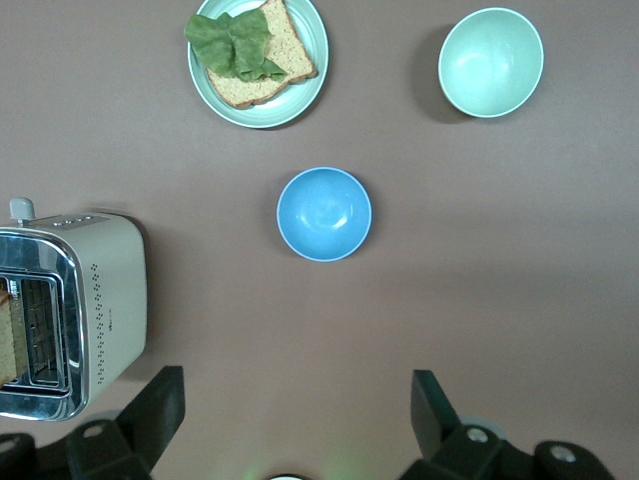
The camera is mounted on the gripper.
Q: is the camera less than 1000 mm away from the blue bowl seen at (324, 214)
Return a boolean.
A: true
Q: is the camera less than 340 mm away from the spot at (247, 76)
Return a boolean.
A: false
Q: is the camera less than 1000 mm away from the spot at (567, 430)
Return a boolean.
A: true
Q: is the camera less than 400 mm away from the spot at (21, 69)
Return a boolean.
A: false
